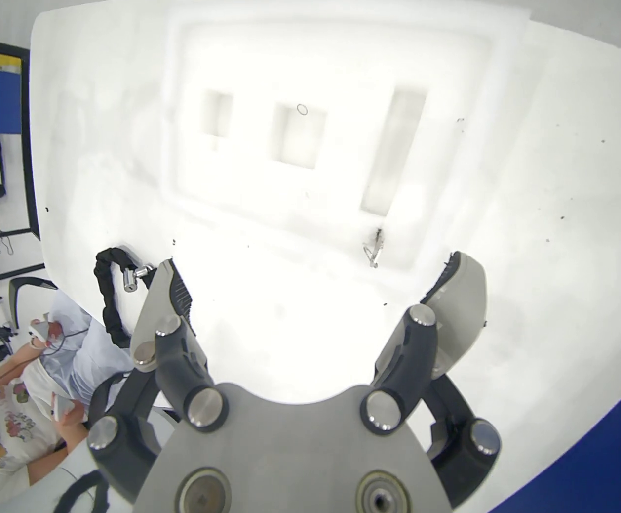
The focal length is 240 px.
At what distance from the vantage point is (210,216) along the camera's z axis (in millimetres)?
306

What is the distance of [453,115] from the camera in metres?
0.16

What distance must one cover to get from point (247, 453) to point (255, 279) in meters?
0.27

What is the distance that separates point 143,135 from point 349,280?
345 mm

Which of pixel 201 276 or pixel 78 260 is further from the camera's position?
pixel 78 260

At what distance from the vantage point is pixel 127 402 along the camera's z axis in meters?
0.07

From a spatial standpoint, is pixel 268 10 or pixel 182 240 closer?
pixel 268 10

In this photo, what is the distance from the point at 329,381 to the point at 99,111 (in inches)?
20.86

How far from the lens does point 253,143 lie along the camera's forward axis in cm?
22.0

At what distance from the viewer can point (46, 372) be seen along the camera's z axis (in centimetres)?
65.3

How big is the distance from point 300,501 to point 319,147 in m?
0.21

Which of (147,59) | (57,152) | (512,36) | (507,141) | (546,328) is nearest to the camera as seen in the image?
(512,36)

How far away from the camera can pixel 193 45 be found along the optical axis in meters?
0.21

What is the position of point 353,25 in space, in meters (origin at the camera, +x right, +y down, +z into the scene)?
(0.032, -0.175, 0.162)

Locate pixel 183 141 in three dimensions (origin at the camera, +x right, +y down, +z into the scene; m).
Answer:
(-0.140, -0.125, 0.242)

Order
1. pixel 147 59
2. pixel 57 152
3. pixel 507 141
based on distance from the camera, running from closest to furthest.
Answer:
pixel 507 141, pixel 147 59, pixel 57 152

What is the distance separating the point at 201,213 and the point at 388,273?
0.819 ft

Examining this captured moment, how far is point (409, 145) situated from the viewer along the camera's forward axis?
0.17 m

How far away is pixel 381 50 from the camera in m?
0.16

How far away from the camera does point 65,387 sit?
2.288 feet

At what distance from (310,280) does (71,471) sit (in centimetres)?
56.6

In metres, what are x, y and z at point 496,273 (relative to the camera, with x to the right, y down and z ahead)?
(0.165, 0.015, 0.206)

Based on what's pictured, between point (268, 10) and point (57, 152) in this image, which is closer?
point (268, 10)
